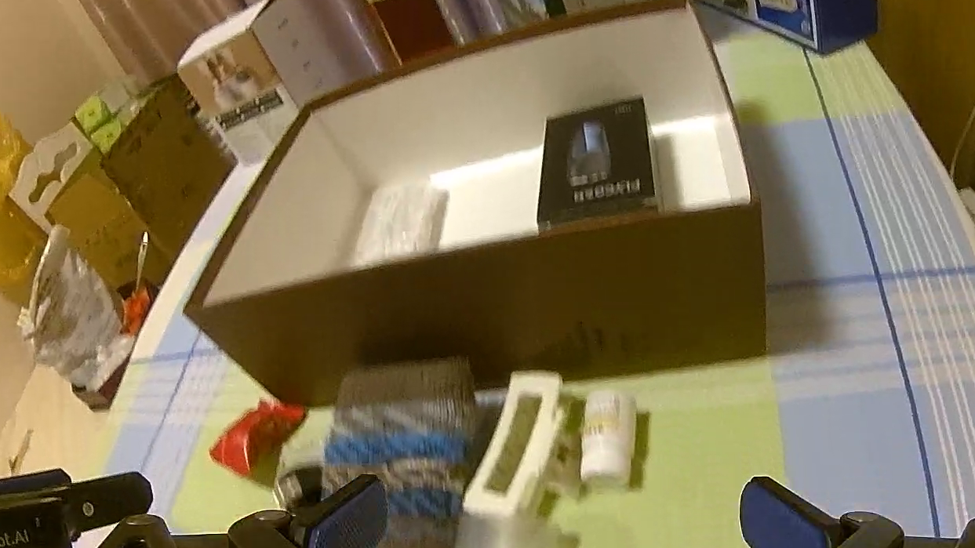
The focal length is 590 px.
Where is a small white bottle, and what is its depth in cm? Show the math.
Pixel: (606, 414)
Opposite edges: (605, 486), (611, 391)
Size in pixels = sqrt((611 - 605)^2 + (486 - 391)^2) = 95 px
Actual size: about 4.9 cm
Depth = focal length * actual size / size in pixels = 590 * 4.9 / 95 = 30.4 cm
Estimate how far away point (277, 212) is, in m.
0.41
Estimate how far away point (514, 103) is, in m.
0.45
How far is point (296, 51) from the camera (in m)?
0.61
